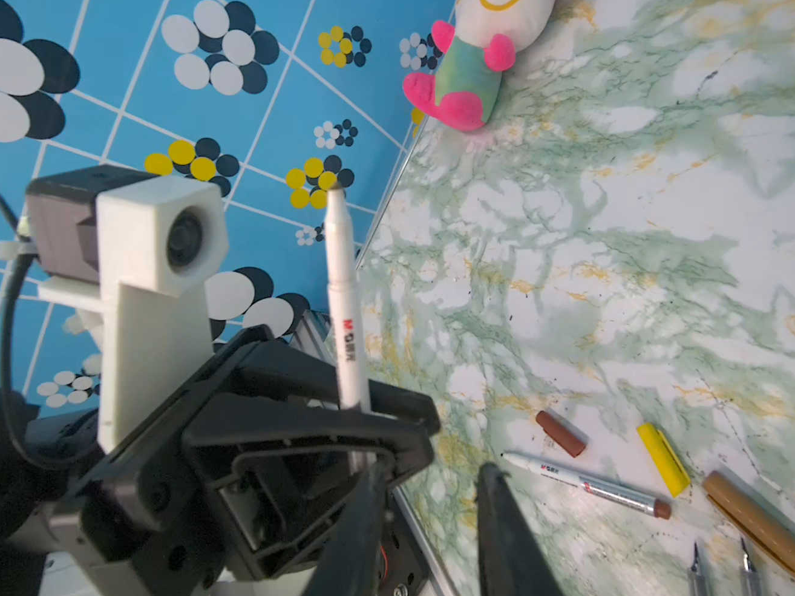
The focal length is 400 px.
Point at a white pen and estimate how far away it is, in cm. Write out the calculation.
Pixel: (594, 485)
Edge pixels: (507, 452), (670, 512)
Size in pixels = √((670 - 507)² + (512 - 452)²) = 174 px
Physical size ≈ 12.3 cm
Distance from the camera = focal length · physical size / size in pixels = 400 · 12.3 / 174 = 28.3 cm
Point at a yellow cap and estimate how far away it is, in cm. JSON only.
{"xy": [654, 440], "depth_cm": 27.0}
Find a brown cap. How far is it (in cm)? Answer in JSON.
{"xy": [546, 420], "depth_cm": 32.7}
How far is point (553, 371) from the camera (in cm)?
34.2
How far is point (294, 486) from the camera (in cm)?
15.6
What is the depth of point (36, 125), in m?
0.411
